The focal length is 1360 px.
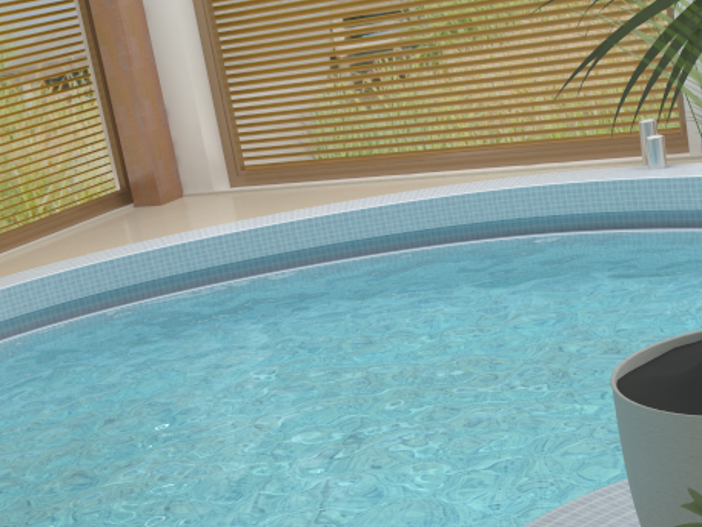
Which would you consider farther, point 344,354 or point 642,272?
point 642,272

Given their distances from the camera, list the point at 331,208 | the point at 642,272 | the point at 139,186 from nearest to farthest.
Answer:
the point at 642,272, the point at 331,208, the point at 139,186

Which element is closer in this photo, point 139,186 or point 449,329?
point 449,329

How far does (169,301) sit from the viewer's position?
8.87m

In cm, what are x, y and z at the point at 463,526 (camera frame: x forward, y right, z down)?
(474, 39, 92)

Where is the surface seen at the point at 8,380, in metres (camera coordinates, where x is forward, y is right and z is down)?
(7.69, -1.95, 0.67)

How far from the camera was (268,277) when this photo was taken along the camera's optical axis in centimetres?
906

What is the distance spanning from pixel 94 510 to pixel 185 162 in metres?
6.09

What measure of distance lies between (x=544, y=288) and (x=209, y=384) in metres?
1.97

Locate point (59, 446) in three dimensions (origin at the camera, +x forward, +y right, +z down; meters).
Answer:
(6.37, -1.38, 0.86)

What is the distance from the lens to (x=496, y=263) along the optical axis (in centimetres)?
831

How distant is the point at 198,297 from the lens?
29.1 ft

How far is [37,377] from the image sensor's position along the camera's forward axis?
25.1ft

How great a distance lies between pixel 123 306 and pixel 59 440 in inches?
101

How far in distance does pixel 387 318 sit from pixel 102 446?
6.36 feet

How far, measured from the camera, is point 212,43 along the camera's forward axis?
11.1 m

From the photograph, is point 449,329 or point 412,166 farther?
point 412,166

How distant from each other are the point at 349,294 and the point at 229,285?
3.75 feet

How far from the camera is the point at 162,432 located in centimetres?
631

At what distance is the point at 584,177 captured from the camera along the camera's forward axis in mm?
8672

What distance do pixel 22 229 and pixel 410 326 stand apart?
14.2ft

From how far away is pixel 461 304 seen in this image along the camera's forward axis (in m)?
7.54

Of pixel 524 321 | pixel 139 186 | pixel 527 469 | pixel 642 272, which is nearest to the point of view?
pixel 527 469
